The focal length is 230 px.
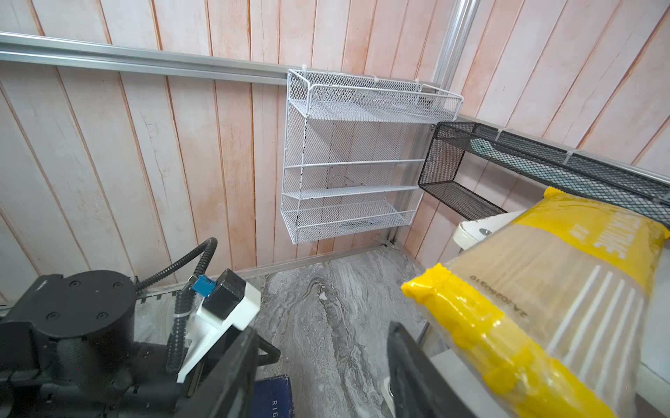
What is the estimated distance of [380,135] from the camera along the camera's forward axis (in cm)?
60.7

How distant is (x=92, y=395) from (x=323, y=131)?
1.632 ft

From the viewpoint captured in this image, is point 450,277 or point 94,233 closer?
point 450,277

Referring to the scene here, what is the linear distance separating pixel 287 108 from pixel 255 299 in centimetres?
34.4

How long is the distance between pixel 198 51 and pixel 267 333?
504mm

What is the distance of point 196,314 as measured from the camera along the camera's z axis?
0.709 feet

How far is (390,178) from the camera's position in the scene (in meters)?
0.674

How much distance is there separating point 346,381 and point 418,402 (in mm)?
422

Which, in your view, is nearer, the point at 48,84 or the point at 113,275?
the point at 113,275

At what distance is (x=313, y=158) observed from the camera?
0.552 meters

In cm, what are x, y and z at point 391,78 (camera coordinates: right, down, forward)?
(16.2, -26.6, 52.3)

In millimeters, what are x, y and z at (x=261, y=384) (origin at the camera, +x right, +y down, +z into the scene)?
(-82, 243, 337)

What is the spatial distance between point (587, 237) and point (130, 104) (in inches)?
23.37

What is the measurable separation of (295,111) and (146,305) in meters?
0.487

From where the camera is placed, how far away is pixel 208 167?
0.494 meters

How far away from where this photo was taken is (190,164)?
1.568 ft

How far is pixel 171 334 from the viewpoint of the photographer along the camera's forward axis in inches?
8.35

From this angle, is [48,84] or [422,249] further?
[422,249]

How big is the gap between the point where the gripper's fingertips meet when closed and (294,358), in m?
0.409

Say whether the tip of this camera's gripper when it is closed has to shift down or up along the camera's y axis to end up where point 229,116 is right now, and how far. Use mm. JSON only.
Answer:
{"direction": "up", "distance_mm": 214}

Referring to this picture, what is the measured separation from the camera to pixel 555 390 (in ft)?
0.294

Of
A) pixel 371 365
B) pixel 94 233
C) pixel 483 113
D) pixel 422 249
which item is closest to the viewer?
pixel 371 365

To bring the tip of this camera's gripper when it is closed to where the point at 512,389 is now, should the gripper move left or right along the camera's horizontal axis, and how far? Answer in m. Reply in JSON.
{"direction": "right", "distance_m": 0.081}

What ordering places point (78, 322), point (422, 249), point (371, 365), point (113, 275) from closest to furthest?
point (78, 322) → point (113, 275) → point (371, 365) → point (422, 249)

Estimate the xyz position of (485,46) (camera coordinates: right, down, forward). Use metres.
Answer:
(0.357, -0.317, 0.499)

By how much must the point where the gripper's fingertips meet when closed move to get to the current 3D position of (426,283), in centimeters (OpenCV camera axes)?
(5.8, -1.1, 2.9)

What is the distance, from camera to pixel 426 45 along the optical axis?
1.754 ft
